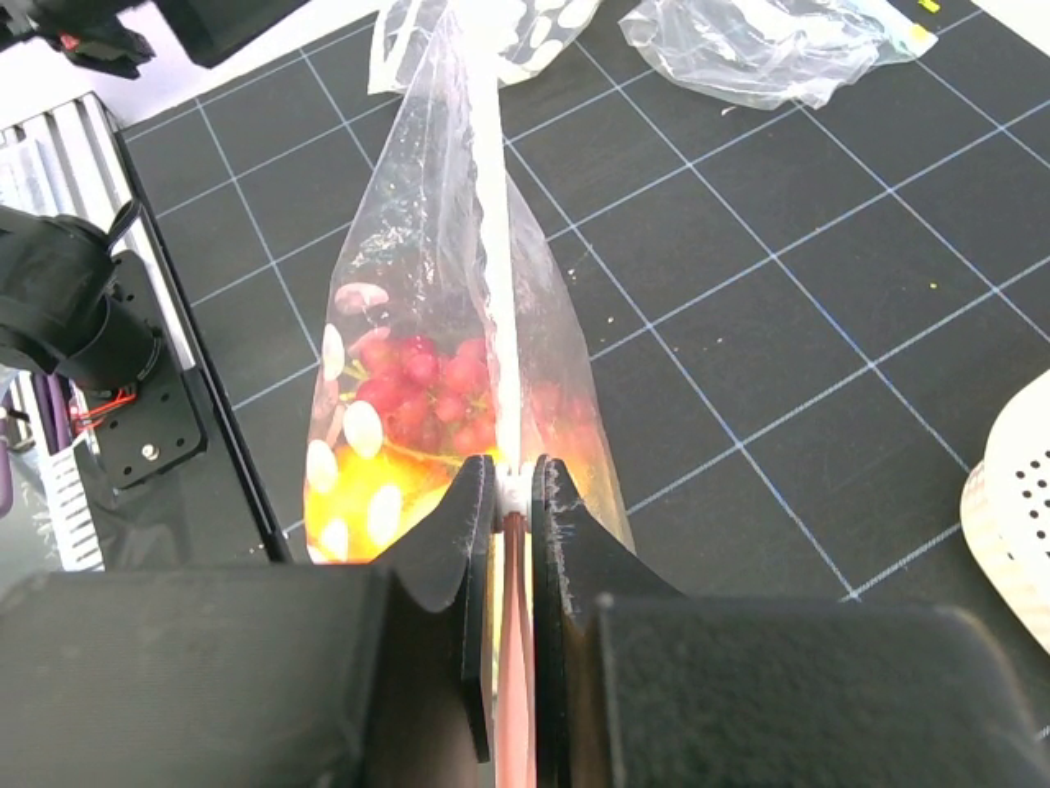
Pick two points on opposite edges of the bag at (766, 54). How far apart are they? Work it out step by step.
Physical span: about 22.5 cm
Edge pixels: (642, 54), (921, 54)
Span in pixels = 921 - 642 = 279 px
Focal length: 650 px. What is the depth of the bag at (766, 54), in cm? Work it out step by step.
Depth = focal length * physical span / span in pixels = 650 * 22.5 / 279 = 52.4 cm
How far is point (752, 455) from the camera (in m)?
0.413
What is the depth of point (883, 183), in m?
0.483
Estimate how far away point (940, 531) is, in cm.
38.3
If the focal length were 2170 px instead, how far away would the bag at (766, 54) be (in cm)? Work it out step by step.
Depth = focal length * physical span / span in pixels = 2170 * 22.5 / 279 = 175.0 cm
